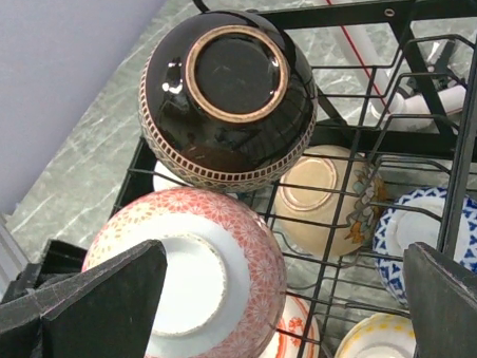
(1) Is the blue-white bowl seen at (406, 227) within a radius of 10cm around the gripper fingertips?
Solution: no
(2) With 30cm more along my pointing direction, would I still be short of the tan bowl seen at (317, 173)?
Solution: no
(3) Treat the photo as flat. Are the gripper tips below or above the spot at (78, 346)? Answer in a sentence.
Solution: The gripper tips appear above the spot at (78, 346) in the photo.
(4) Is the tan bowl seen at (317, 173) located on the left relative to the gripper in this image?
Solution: no
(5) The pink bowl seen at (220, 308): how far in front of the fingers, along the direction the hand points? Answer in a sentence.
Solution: In the gripper's forward direction, the gap from the tips to the pink bowl seen at (220, 308) measures 1.4cm.
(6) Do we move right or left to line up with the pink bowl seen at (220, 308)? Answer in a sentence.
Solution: In the photo, the pink bowl seen at (220, 308) is found to the left of the gripper.
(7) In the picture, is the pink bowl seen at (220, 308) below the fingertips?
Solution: Yes.
